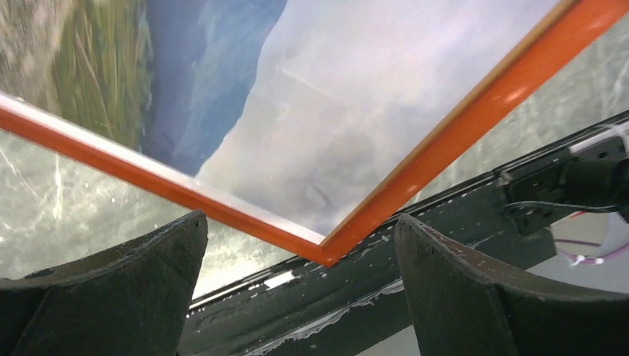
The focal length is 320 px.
depth reading for point (42, 231): 11.1in.
point-to-point distance point (42, 231)–point (138, 246): 10.4in.
measured depth of point (31, 150): 11.0in.
distance from camera to point (588, 72): 16.8in.
point (94, 308) or point (138, 246) farther away: Point (138, 246).
point (87, 328) z-depth: 2.8in.
point (504, 190) depth value: 15.5in.
